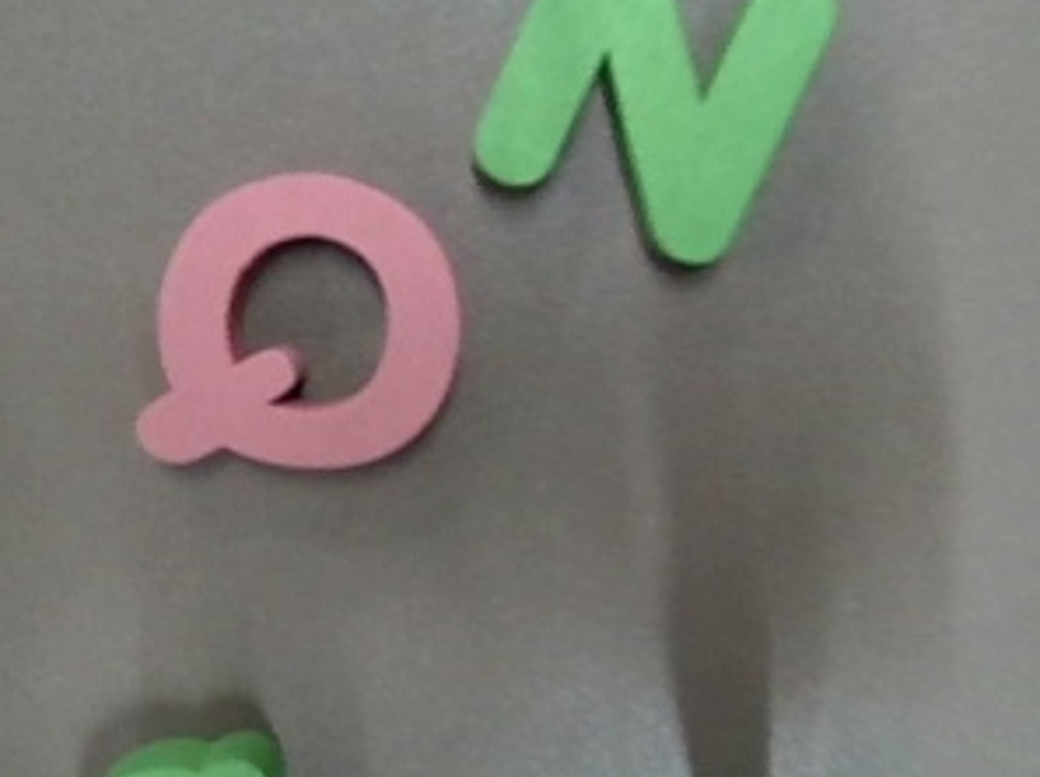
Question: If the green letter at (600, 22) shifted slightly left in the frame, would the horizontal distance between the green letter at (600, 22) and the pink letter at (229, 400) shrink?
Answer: yes

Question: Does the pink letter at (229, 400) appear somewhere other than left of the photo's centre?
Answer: no

